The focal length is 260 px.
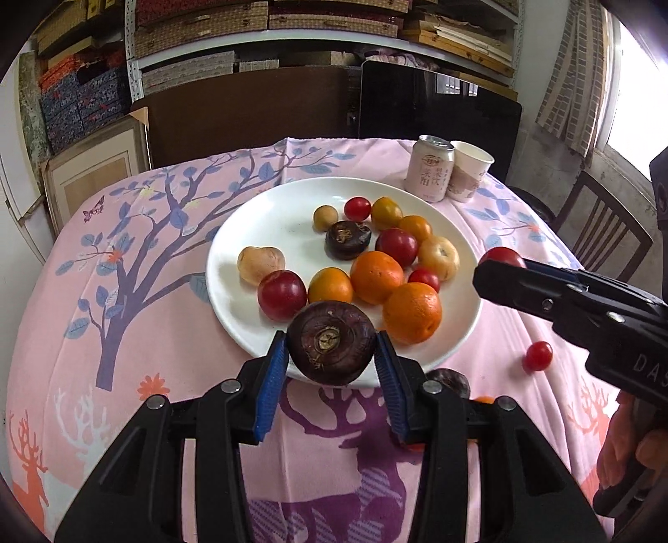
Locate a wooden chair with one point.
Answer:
(605, 233)

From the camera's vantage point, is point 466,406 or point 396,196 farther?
point 396,196

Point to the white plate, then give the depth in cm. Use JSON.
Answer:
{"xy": [267, 208], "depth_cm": 27.9}

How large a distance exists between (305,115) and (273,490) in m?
1.095

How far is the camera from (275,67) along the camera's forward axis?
763mm

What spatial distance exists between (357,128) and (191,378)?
108.9cm

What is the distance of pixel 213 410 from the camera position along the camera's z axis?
66mm

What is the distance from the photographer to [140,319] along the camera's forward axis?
0.644 feet

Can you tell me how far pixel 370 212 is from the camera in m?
0.280

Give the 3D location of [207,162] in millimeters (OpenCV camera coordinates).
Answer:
(-227, -208, 402)

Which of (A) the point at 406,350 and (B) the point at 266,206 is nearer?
(A) the point at 406,350

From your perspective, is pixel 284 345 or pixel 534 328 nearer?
pixel 284 345

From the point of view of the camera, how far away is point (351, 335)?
0.113 metres

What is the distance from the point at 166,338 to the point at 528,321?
36.3 centimetres

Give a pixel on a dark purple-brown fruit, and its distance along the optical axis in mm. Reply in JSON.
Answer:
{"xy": [331, 344], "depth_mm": 110}

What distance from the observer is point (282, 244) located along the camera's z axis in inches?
10.46

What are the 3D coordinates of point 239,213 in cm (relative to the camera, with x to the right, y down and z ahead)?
(-9.6, -6.5, 25.5)

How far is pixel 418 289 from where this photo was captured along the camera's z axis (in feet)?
0.568

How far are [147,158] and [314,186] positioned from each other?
875 millimetres

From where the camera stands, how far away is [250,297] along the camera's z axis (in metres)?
0.215
